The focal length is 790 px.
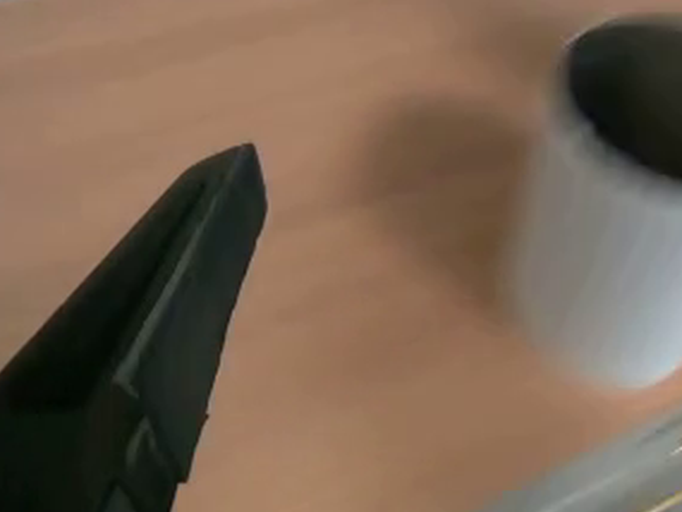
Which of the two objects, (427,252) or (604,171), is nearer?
(604,171)

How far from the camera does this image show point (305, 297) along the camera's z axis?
0.555 metres

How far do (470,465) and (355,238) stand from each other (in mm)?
189

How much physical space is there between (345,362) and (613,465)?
187mm

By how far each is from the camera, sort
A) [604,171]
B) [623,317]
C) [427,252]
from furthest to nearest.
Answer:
[427,252], [623,317], [604,171]

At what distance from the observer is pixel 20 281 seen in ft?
1.882

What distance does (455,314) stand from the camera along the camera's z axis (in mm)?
542

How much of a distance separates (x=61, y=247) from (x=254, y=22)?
0.273 meters

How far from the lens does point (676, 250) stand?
361 mm

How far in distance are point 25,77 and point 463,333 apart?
425 mm

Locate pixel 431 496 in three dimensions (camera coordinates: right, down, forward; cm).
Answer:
(5.6, 14.5, 47.3)

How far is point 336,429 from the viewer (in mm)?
501

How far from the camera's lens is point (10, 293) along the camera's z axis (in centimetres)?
56.8

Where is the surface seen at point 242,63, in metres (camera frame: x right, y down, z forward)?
(-0.084, -0.170, 0.691)

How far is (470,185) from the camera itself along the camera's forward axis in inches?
23.83

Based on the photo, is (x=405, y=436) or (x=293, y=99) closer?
(x=405, y=436)

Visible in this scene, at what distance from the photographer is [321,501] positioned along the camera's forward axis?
0.477 metres

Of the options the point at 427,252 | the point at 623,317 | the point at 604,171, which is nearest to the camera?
the point at 604,171

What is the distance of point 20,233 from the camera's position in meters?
0.597

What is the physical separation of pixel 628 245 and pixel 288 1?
48.0 cm

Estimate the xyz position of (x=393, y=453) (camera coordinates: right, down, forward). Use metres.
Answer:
(0.034, 0.122, 0.490)

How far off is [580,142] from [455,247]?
22.8 cm

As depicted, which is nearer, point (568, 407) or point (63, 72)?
point (568, 407)
